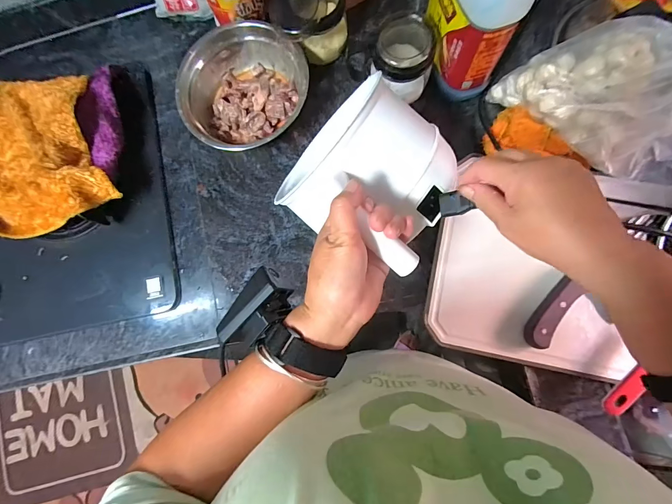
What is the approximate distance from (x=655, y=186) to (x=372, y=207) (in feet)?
1.294

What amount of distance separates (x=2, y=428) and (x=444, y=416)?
6.019 feet

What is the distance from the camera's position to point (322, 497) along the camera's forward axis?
6.44 inches

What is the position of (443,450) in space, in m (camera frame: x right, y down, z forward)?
(0.067, 0.125, 0.214)

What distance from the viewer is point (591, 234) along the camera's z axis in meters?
0.241

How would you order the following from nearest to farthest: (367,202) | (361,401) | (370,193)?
(361,401)
(367,202)
(370,193)

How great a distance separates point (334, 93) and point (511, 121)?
0.810ft

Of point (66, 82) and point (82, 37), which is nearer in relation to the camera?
point (66, 82)

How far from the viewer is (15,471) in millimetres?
1218

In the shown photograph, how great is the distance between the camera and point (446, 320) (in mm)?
445

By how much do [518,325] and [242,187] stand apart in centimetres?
42.3

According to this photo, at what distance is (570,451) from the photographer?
0.693ft

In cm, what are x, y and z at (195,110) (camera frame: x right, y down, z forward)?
(-19.9, -19.9, 48.1)

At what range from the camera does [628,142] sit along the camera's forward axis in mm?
412

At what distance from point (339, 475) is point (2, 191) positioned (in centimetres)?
56.9

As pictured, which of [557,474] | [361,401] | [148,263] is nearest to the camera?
[557,474]

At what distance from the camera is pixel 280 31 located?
1.494 feet

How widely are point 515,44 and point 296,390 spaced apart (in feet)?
1.757

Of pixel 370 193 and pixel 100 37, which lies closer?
pixel 370 193

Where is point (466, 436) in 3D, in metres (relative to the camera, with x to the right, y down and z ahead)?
(0.086, 0.123, 0.226)

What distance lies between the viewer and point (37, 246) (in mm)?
501

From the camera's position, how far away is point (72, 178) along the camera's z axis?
0.435m

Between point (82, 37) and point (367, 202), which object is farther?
point (82, 37)
